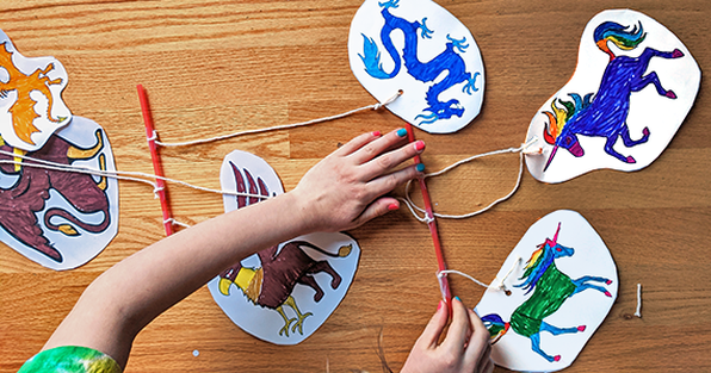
(1) Not the length, the width: how wide is the red wooden dowel at x=432, y=225?
Solution: 0.006 meters
(2) how long is the white string at x=280, y=126
Solution: 0.220 meters
(3) For a two-finger grasp, how wide is the white paper cut shape at x=282, y=269?
Solution: 0.134 meters
